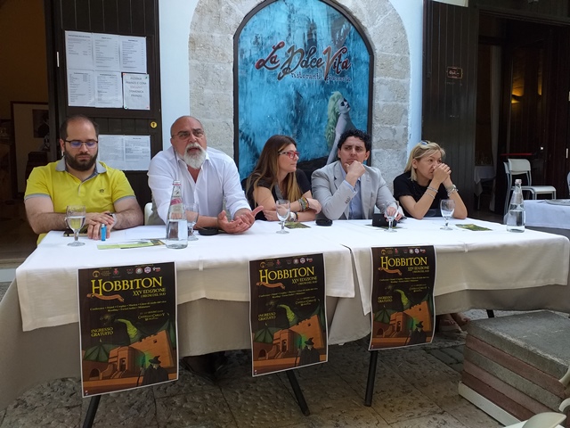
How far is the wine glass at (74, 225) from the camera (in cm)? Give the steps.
Edges: (76, 205), (73, 246)
Actual size ≈ 17.5 cm
Size in pixels = √((76 - 73)² + (246 - 205)²) = 41 px
Focal length ≈ 440 px
Depth = focal length · actual size / size in pixels = 440 · 17.5 / 41 = 187.8 cm
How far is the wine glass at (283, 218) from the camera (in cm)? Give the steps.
Edges: (283, 199), (283, 233)
Actual size ≈ 17.4 cm
Size in pixels = 233 - 199 = 34 px
Depth = focal length · actual size / size in pixels = 440 · 17.4 / 34 = 225.2 cm
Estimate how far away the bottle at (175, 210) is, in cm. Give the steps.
Edges: (177, 180), (176, 248)
Actual size ≈ 28.3 cm
Size in pixels = √((177 - 176)² + (248 - 180)²) = 68 px
Depth = focal length · actual size / size in pixels = 440 · 28.3 / 68 = 183.1 cm
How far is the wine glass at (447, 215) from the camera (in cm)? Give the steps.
Edges: (447, 198), (447, 230)
Actual size ≈ 16.7 cm
Size in pixels = 230 - 198 = 32 px
Depth = focal length · actual size / size in pixels = 440 · 16.7 / 32 = 229.6 cm
